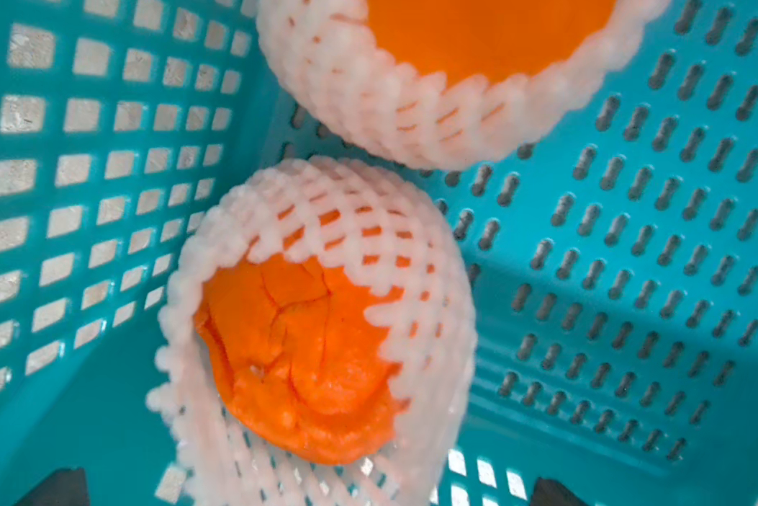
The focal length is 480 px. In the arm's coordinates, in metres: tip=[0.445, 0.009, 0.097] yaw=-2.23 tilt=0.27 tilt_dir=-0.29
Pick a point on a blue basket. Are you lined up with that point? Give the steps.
Blue basket: pixel (747, 253)
Spot straight below the gripper: (319, 433)
Error right in the picture ≈ 0.129 m
Error up in the picture ≈ 0.026 m
Picture right, in the arm's axes = (cos(yaw), sin(yaw)) = (cos(-2.23), sin(-2.23)) = (-0.612, -0.790)
Picture up, in the arm's axes = (-sin(yaw), cos(yaw)) = (0.790, -0.612)
Move = error right * picture right + error up * picture up = 0.129 * (-0.612, -0.790) + 0.026 * (0.790, -0.612) = (-0.058, -0.118) m
Goal = tip + move = (0.445, 0.009) + (-0.058, -0.118) = (0.387, -0.109) m
Distance to move = sqrt((-0.058)^2 + (-0.118)^2) = 0.131 m
Lined up (within 0.02 m)? 0.131 >= 0.02, so no
